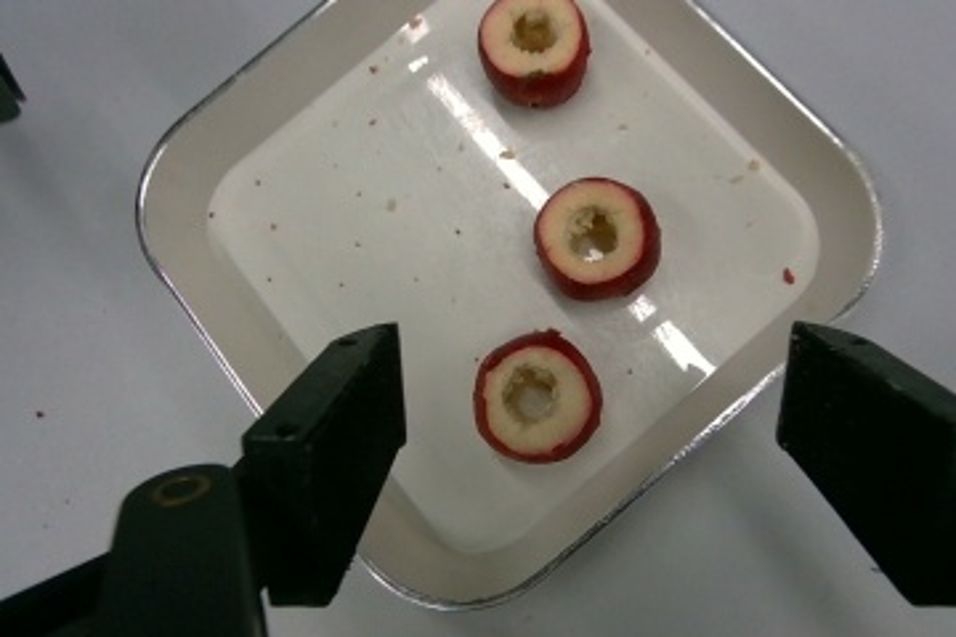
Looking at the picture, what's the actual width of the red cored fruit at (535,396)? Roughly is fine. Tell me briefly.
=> Roughly 3 centimeters.
